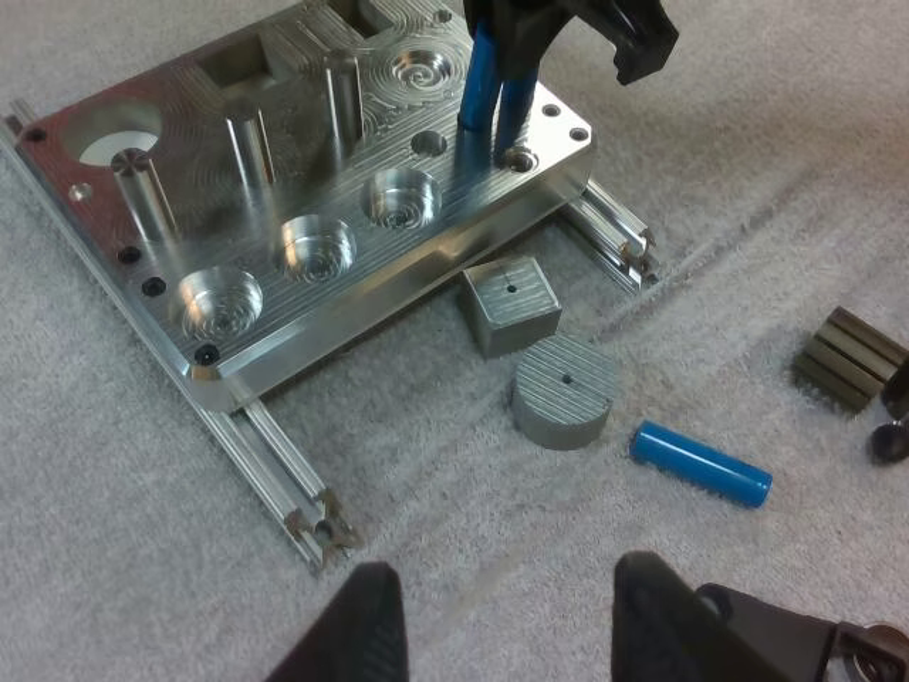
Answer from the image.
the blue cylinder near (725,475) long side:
6.2cm.
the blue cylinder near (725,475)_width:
1.7cm.
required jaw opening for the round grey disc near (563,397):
4.4cm.
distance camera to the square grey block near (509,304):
41.6cm.
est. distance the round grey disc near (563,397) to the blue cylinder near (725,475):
7.9cm.
